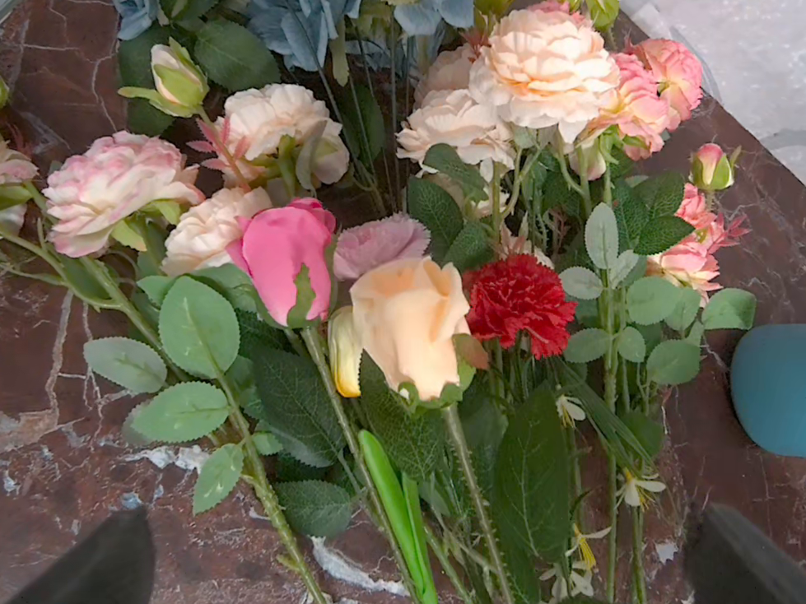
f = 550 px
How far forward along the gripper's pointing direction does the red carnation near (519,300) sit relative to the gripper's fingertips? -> ~172 mm
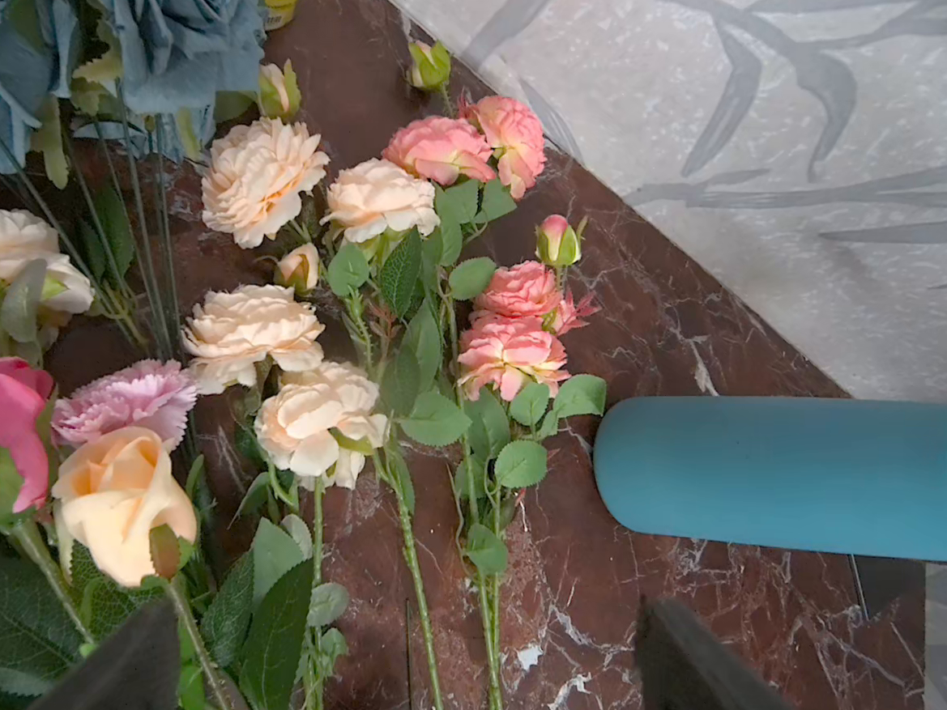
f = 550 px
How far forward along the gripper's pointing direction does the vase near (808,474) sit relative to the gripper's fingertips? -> ~172 mm
